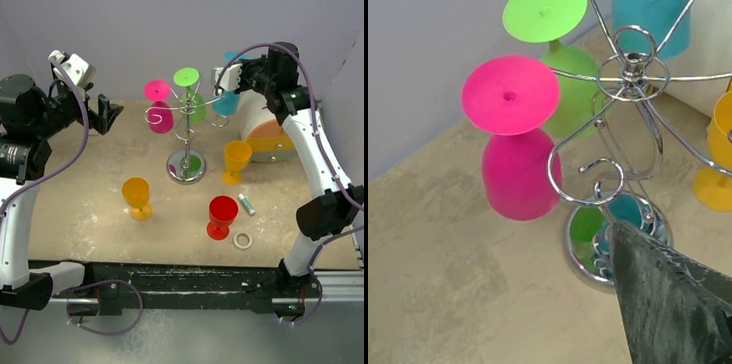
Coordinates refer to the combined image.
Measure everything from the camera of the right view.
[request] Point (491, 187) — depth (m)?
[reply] It's roughly 0.433 m from the lens.
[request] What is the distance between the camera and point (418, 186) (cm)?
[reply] Roughly 70.6 cm.
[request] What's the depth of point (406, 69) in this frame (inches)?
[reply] Point (406, 69) sits about 25.4 in away.
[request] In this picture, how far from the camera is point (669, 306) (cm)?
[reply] Somewhere near 10.4 cm.
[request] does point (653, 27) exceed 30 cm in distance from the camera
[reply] Yep
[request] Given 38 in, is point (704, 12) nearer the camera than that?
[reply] Yep
